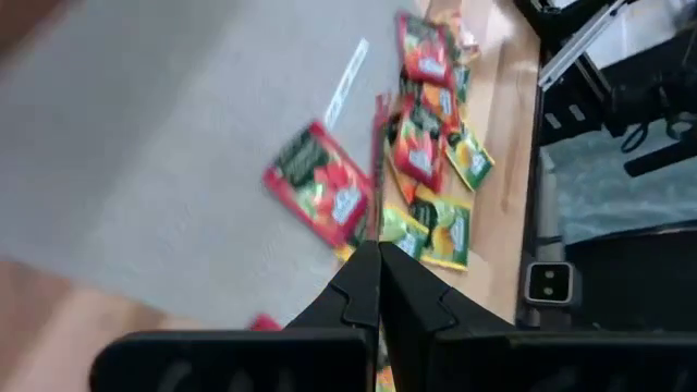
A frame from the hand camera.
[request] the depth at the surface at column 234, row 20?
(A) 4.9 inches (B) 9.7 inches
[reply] (B)
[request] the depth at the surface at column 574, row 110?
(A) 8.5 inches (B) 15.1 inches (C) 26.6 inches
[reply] (C)
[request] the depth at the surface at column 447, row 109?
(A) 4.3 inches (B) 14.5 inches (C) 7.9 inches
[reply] (B)
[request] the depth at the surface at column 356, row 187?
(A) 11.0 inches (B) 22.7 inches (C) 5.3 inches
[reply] (A)
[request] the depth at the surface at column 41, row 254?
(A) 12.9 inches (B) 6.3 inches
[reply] (B)
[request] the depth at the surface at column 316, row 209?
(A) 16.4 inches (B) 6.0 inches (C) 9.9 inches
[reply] (C)
